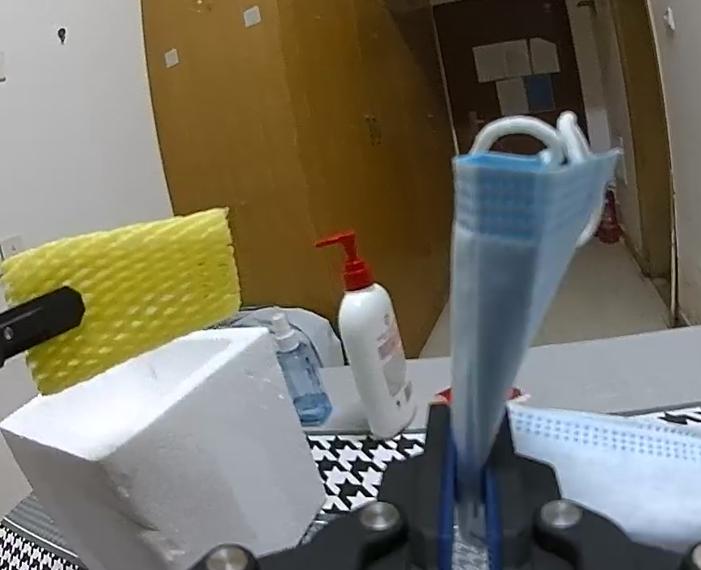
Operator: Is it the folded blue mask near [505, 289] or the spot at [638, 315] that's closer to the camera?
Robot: folded blue mask near [505, 289]
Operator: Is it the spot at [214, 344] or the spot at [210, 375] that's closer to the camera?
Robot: spot at [210, 375]
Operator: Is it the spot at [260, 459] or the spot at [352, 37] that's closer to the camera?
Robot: spot at [260, 459]
